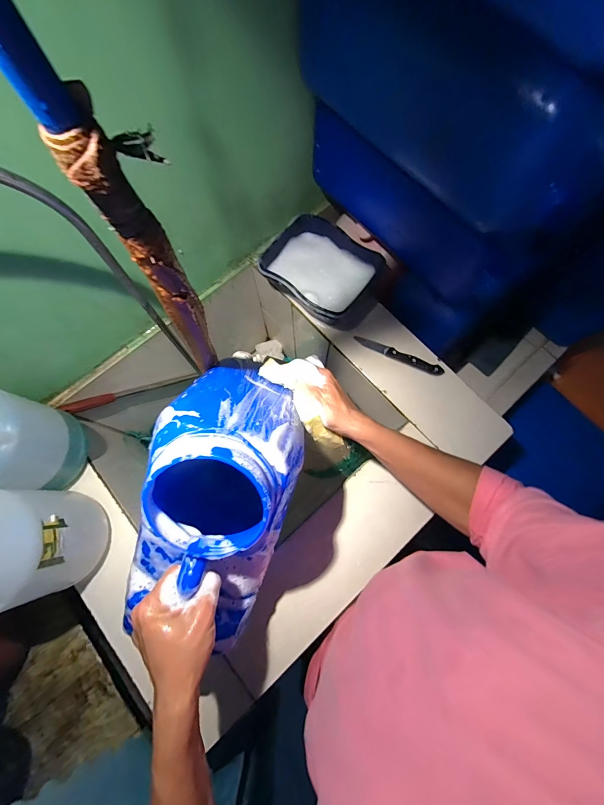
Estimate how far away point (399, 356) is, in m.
0.635
